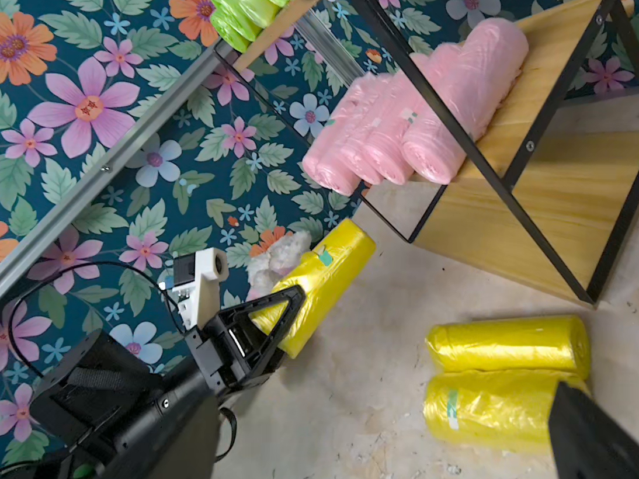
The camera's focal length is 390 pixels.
What's the planar correction from the current tool axis to the pink roll at (x=481, y=76)? Right 8.2 centimeters / up 2.2 centimeters.
What lateral correction lines the TCP up with the yellow roll at (x=539, y=342)? Right 13.6 centimeters.
how much further forward from the fingertips to the yellow roll at (x=539, y=342) 17.6 centimeters.
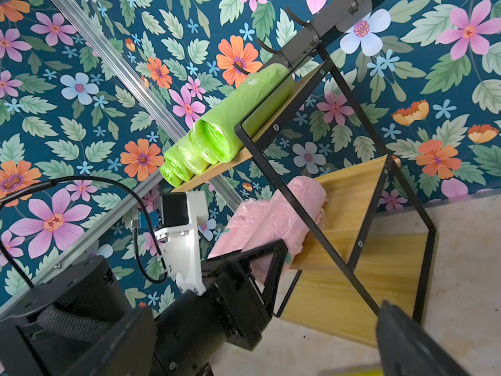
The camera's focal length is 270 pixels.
What lateral correction lines the TCP up with the pink roll at (x=251, y=209)? Left 1.4 centimeters.
how much further forward from the fingertips to the pink roll at (x=251, y=209) 36.1 centimeters.
